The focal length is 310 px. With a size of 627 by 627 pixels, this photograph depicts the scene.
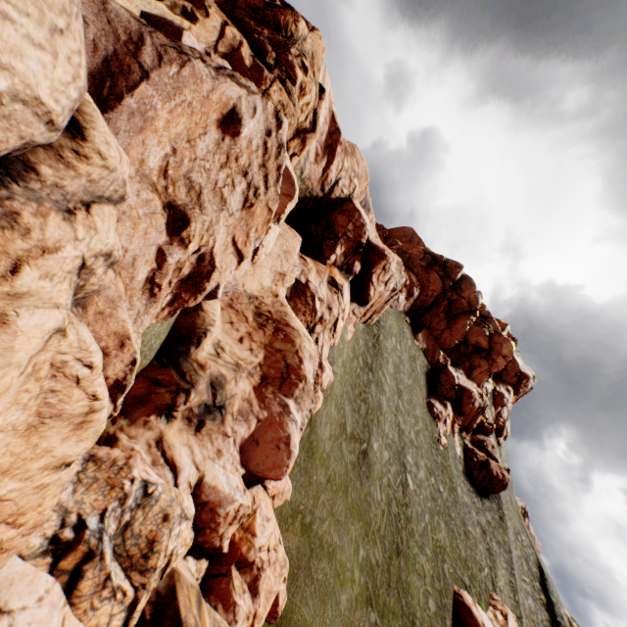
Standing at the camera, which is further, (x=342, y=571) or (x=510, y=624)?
(x=510, y=624)

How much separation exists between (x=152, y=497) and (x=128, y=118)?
8061 mm

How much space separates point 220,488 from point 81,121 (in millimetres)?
9668

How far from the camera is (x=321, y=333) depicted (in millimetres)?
19328

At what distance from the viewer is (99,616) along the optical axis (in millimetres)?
6234

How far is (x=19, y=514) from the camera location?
4.16 meters

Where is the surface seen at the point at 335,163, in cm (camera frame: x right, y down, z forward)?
(147, -1004, 2094)

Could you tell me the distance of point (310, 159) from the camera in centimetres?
1966

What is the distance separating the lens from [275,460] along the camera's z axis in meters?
11.1

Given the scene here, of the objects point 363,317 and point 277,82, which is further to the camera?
point 363,317

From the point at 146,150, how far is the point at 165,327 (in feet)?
16.7

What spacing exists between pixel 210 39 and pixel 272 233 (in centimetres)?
677

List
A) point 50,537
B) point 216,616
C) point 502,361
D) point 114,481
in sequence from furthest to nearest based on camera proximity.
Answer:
point 502,361 → point 216,616 → point 114,481 → point 50,537

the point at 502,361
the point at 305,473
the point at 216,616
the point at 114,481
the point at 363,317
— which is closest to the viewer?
the point at 114,481

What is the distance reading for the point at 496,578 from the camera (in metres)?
34.6

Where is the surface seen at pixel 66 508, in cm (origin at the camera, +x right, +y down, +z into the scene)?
(-488, 386, 619)

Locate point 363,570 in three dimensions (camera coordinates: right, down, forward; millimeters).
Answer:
(3279, 16714, 20375)

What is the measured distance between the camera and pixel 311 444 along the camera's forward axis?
17766mm

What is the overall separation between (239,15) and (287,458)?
53.0 ft

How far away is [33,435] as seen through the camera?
146 inches

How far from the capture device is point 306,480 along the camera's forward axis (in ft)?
55.9

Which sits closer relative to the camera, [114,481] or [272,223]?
[114,481]

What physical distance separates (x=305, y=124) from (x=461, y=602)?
38.7 metres
